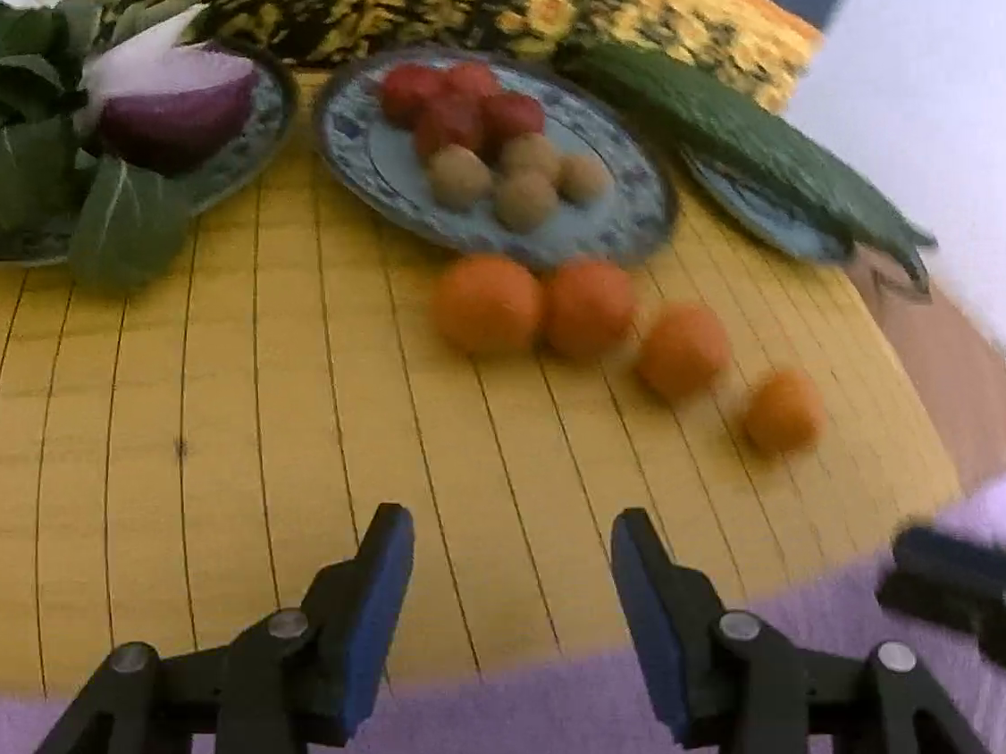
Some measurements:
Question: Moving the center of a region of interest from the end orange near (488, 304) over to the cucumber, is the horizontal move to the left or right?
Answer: right

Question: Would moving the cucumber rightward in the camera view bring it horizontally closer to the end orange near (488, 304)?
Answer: no

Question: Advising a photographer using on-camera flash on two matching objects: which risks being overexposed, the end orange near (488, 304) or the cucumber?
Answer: the end orange

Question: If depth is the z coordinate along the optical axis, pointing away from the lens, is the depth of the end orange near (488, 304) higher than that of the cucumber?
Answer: no

